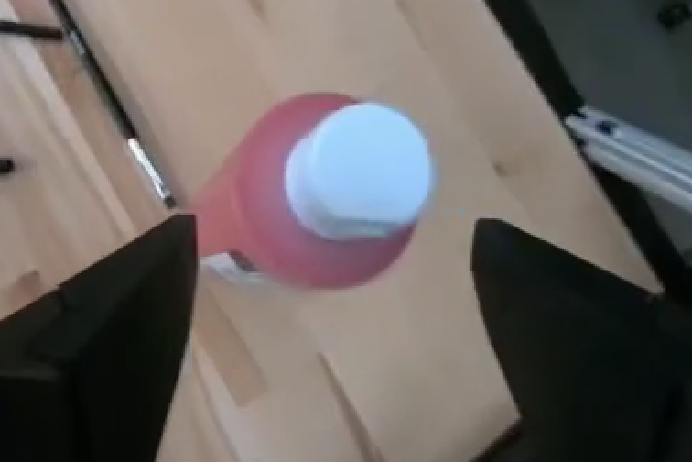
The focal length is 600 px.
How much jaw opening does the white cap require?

About 32 mm, judging by the image.

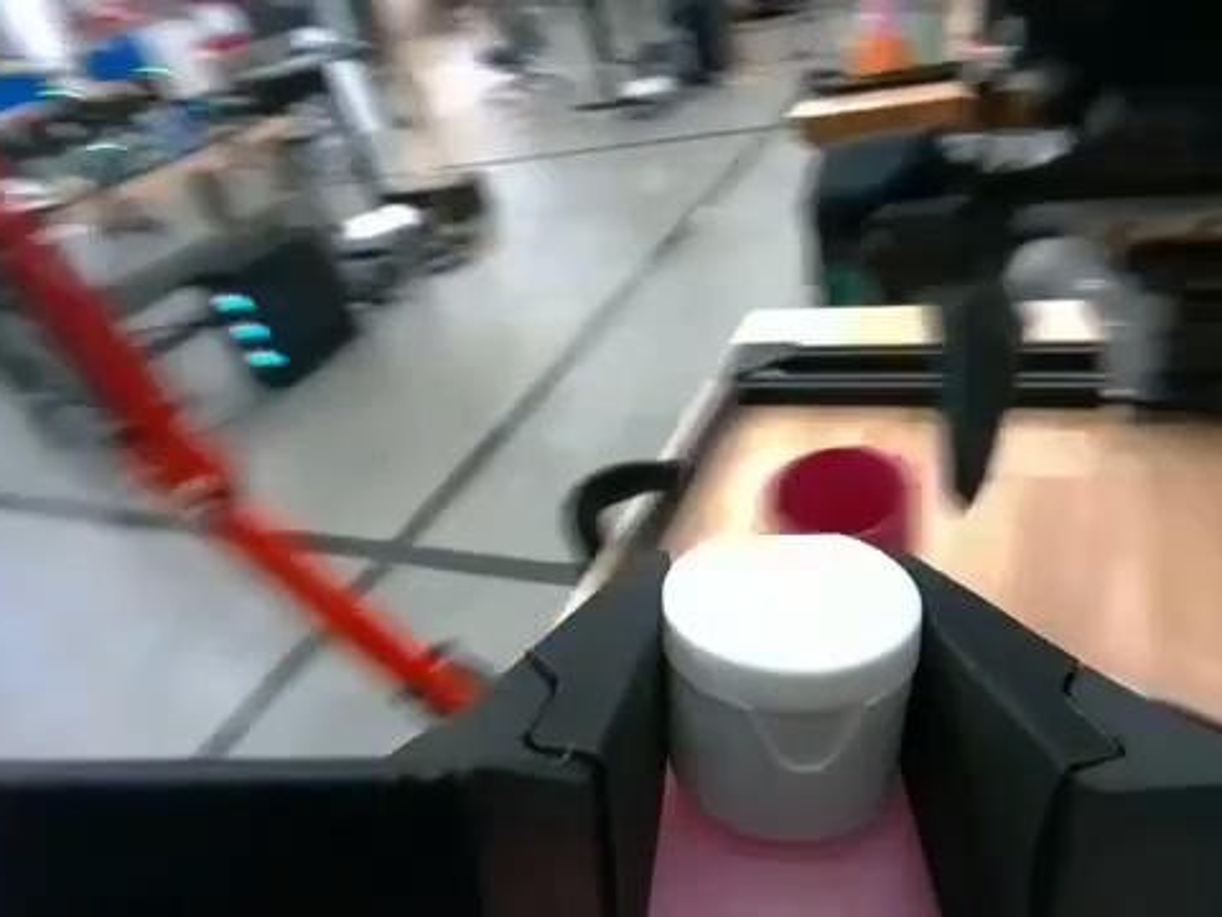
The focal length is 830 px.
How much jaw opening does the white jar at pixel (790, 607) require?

About 23 mm, judging by the image.

